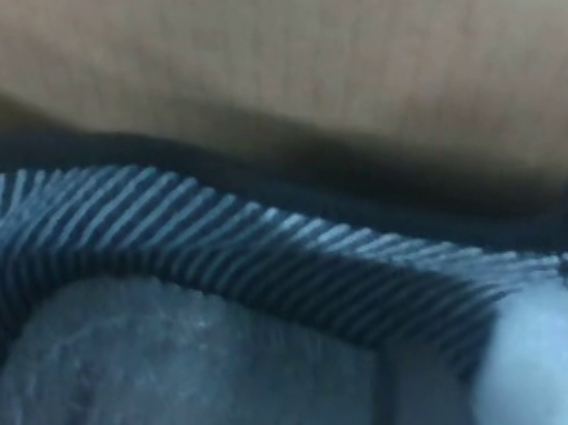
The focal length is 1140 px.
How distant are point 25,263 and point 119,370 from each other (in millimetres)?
30

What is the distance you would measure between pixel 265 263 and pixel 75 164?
4.1 cm

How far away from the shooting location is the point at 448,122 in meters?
0.156

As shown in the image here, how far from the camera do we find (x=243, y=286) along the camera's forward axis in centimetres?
19.5

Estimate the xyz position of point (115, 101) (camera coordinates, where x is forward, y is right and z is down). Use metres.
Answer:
(0.169, -0.025, -0.016)

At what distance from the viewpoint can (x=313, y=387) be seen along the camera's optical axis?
0.658 ft

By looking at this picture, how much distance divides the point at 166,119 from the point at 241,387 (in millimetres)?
54

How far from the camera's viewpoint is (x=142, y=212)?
0.567 ft

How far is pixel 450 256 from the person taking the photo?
165mm

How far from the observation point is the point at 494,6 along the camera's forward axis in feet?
0.439

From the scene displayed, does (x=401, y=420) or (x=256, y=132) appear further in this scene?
(x=256, y=132)

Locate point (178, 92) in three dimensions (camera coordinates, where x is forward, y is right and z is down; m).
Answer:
(0.163, -0.015, -0.017)

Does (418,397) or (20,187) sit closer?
(418,397)

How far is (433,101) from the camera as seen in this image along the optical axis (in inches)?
5.98

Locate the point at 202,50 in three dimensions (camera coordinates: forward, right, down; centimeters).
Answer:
(15.2, -1.1, -2.2)

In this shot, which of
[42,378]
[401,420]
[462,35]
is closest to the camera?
[401,420]

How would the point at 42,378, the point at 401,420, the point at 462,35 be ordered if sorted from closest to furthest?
the point at 401,420
the point at 462,35
the point at 42,378

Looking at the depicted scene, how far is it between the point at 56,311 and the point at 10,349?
10 mm

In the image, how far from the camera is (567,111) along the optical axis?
14.8cm

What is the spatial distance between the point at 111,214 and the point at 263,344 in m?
0.043

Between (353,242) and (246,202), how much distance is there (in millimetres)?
17

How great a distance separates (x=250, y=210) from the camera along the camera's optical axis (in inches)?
6.56
